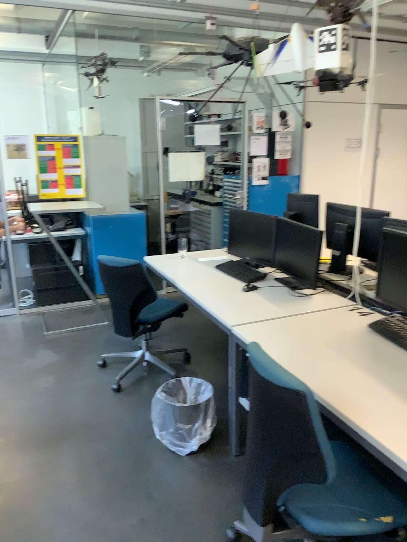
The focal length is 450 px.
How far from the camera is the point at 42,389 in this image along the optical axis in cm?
306

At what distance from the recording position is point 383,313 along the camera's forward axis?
228 cm

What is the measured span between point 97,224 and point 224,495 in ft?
10.5

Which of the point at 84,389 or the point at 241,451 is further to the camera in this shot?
the point at 84,389

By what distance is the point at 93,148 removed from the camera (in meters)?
4.50

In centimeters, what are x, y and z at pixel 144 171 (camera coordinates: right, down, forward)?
(-63, -101, 488)

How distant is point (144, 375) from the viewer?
3.24m

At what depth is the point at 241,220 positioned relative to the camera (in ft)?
11.3

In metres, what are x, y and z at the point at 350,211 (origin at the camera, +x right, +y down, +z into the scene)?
(1.01, -0.37, 3.10)

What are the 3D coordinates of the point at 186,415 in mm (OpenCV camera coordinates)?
(-86, 801, 2406)

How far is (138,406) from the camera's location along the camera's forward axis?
2867 mm

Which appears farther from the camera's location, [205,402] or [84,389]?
[84,389]

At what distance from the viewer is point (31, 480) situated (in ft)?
7.31

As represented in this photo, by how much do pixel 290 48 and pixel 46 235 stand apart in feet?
9.92

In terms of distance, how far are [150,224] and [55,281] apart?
45.5 inches

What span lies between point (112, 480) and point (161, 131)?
347 centimetres

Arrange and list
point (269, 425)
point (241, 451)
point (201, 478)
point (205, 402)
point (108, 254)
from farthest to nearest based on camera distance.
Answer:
point (108, 254) → point (205, 402) → point (241, 451) → point (201, 478) → point (269, 425)

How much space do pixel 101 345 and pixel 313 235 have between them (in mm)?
1988

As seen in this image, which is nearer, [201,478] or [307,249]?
[201,478]

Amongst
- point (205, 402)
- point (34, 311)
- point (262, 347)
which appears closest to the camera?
point (262, 347)

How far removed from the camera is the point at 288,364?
6.11 ft

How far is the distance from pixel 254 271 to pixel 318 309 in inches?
27.4

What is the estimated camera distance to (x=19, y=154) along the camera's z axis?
4188 millimetres
